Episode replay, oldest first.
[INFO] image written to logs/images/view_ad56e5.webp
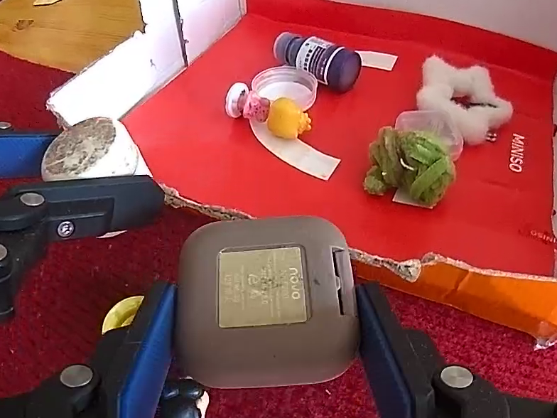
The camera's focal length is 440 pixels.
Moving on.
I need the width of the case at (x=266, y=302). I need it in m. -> 0.046 m
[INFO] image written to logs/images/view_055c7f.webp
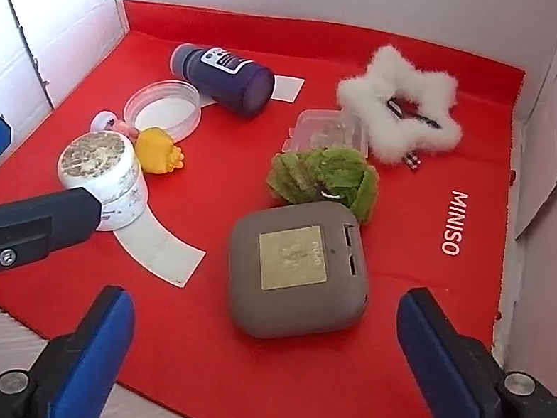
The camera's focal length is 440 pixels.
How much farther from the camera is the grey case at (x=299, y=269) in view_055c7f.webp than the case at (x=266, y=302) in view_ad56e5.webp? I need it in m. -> 0.038 m
